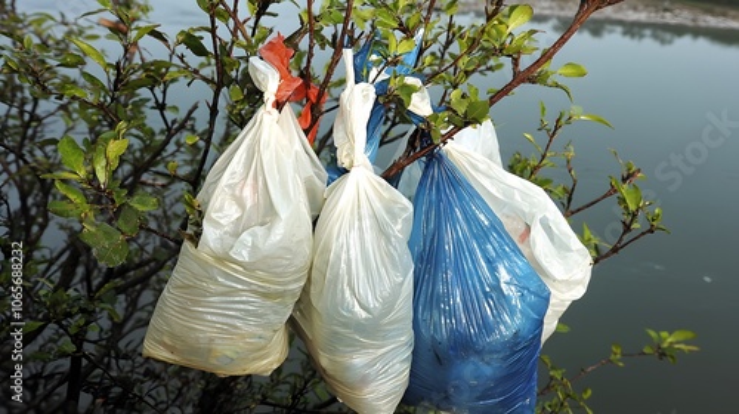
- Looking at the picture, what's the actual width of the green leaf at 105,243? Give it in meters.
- approx. 0.036 meters
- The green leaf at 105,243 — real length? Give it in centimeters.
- approx. 5.8 centimeters
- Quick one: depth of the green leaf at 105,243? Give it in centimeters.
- approx. 109.4 centimeters
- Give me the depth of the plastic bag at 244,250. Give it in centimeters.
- approx. 105.9 centimeters
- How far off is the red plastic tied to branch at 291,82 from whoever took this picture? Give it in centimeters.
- approx. 112.6 centimeters
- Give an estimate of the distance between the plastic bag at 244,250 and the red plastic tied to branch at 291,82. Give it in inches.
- approx. 7.9 inches
